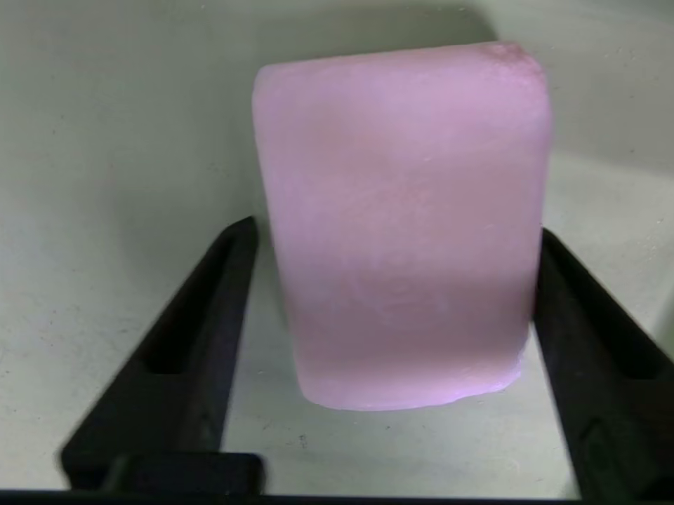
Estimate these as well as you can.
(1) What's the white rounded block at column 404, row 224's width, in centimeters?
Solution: 5.7 centimeters wide.
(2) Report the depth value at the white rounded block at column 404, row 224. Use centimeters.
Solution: Maybe 9.4 centimeters.
